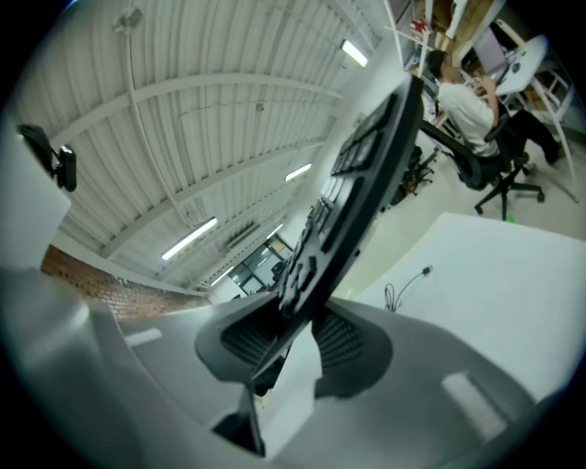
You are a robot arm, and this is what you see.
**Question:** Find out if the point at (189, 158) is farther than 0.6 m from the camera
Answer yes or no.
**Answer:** Yes.

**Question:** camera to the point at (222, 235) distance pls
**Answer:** 3.52 m.

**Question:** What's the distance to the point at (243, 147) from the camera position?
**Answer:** 2.17 m.

